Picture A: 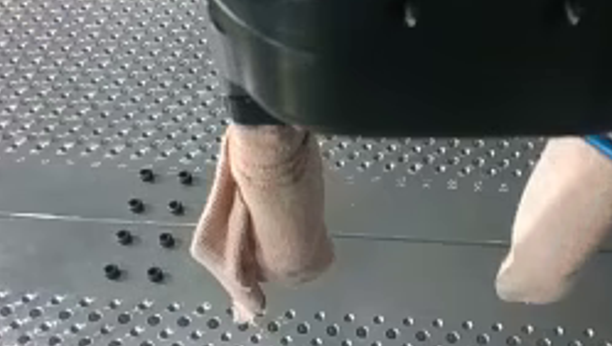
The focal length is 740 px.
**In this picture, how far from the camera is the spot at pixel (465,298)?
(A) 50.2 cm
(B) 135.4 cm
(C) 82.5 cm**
A

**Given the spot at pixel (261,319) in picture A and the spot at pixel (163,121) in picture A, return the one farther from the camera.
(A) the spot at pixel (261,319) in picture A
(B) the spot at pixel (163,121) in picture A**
B

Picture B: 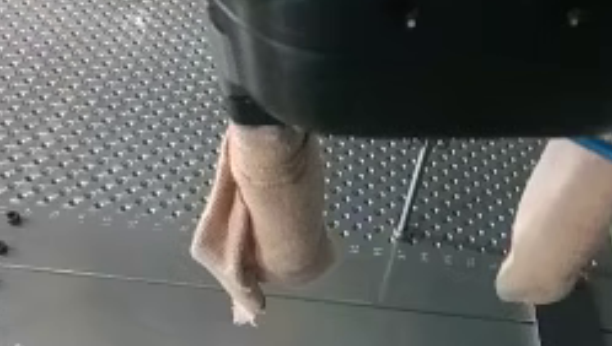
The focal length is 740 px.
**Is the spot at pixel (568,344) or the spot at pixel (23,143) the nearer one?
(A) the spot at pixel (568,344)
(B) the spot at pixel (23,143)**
A

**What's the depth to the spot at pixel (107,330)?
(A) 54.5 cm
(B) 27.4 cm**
A

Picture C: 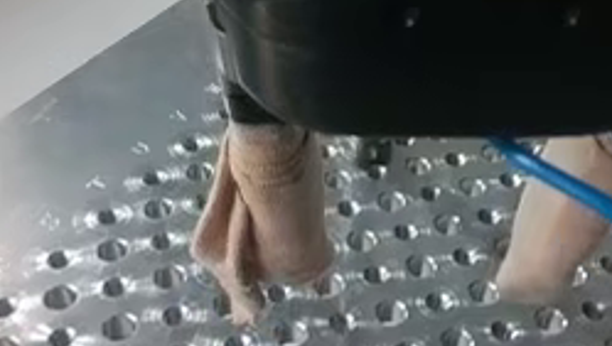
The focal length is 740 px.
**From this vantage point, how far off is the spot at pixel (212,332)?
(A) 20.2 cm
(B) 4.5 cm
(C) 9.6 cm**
A

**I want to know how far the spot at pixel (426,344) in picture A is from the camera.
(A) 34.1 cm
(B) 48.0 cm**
B

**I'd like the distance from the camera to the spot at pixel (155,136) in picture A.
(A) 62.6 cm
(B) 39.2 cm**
A

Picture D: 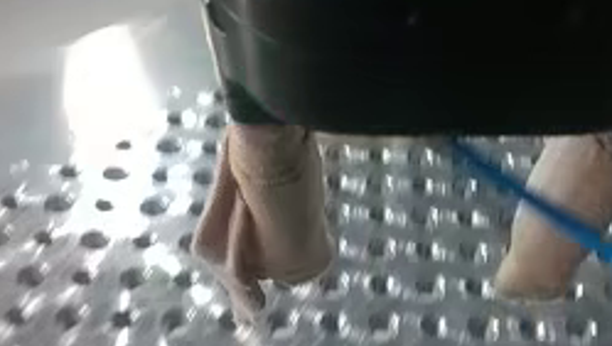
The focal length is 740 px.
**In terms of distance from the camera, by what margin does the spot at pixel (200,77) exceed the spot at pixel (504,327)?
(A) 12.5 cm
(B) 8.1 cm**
B

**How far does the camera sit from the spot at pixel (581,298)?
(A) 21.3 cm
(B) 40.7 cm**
A

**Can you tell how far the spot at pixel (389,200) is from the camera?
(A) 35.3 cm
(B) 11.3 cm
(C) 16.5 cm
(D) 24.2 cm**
D

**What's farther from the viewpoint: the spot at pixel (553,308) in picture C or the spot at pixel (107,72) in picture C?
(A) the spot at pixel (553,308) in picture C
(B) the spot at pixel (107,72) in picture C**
B

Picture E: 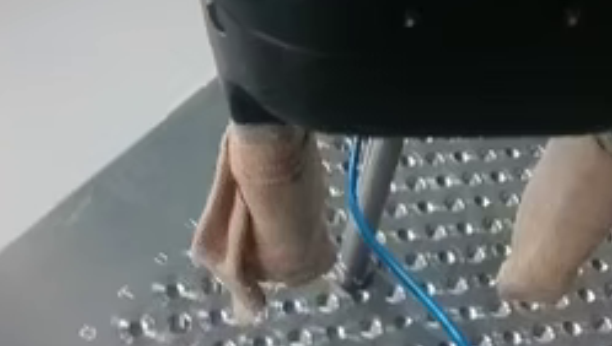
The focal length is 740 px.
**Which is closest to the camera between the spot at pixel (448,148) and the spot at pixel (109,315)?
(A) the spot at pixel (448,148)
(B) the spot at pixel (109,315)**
B

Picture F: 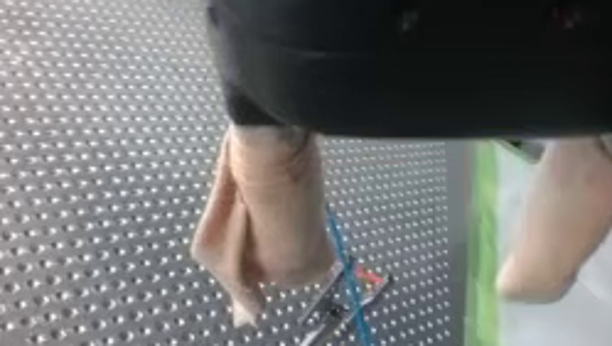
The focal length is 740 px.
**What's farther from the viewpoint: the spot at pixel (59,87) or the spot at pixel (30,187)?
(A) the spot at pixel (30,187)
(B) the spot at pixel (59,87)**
B

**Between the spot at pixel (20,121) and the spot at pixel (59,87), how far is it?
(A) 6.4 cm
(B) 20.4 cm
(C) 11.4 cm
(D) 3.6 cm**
A

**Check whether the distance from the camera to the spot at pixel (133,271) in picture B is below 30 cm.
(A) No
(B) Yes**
A

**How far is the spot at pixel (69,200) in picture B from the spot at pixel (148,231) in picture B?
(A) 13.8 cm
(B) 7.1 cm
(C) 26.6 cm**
B

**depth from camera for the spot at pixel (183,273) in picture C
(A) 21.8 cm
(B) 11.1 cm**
A

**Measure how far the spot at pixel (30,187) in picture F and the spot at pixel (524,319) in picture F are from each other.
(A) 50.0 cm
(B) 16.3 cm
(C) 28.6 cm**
A

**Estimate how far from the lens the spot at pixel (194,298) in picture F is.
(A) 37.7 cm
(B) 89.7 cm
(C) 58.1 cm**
C

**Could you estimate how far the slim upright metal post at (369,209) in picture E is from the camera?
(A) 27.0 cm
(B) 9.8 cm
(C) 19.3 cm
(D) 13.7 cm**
A

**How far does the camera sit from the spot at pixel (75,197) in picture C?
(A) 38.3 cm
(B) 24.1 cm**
B

